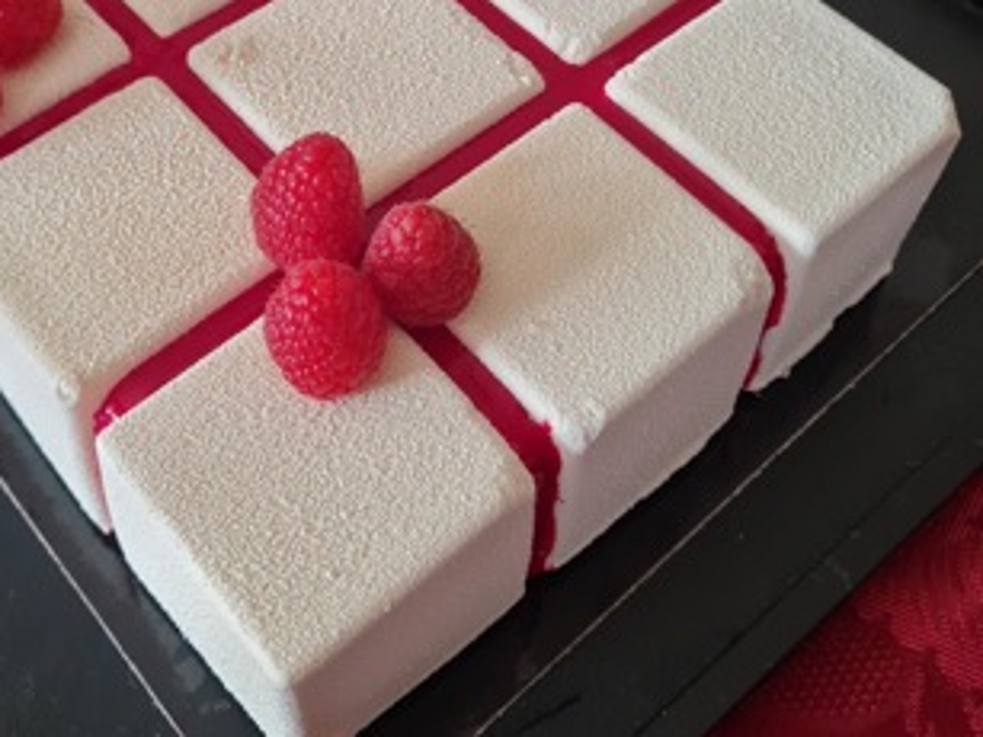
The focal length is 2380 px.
(1) The cake cube segment at pixel [606, 312] — how wide is it in reality? In millimeters, please. Just the number.
Solution: 56
